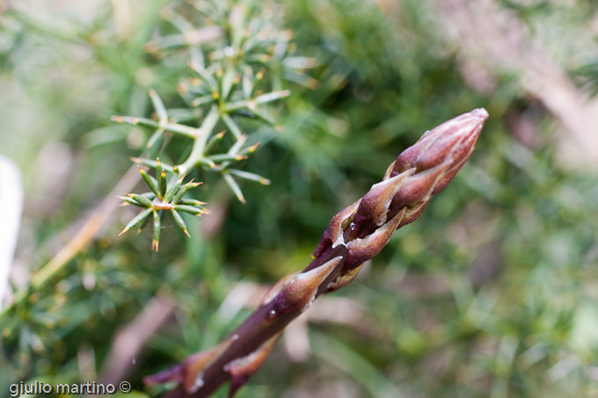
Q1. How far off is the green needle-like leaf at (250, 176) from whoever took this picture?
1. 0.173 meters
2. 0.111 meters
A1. 2

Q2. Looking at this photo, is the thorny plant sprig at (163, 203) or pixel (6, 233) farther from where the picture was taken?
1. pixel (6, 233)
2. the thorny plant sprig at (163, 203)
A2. 1

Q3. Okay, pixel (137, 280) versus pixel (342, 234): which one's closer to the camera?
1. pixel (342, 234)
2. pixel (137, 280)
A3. 1

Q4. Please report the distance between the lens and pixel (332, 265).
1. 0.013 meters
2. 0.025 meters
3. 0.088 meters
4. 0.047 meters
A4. 3

